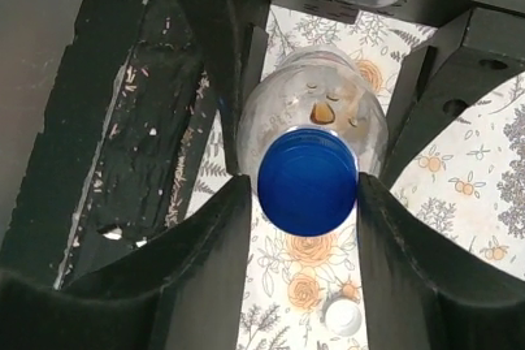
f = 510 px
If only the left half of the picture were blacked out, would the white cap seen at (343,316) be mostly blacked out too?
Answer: no
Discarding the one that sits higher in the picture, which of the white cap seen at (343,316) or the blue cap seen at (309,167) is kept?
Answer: the white cap
